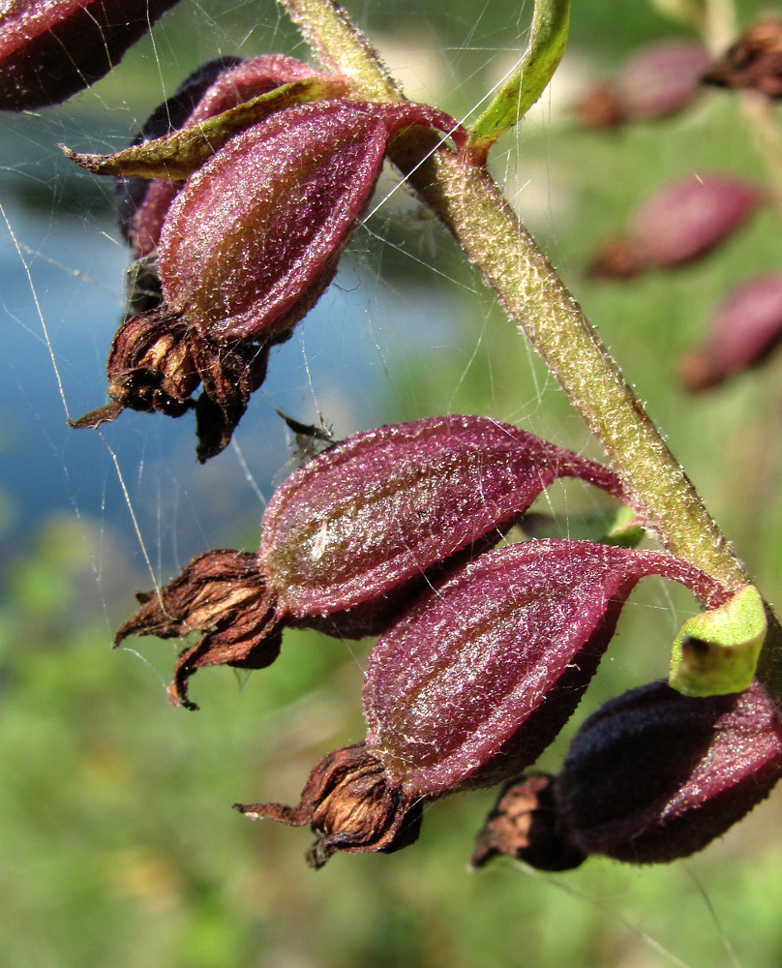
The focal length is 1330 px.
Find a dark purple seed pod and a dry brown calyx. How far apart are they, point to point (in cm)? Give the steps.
Dark purple seed pod: at (360, 536), depth ~ 4.3 cm
Dry brown calyx: at (348, 807), depth ~ 4.3 cm
Gap across the image ~ 0.9 cm
Depth gap = 4.3 - 4.3 = 0.0 cm
Total distance = sqrt(gap across the image**2 + depth gap**2) = sqrt(0.9**2 + 0.0**2) = 0.9 cm
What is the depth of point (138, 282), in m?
0.048
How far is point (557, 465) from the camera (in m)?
0.044
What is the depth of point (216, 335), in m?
0.042
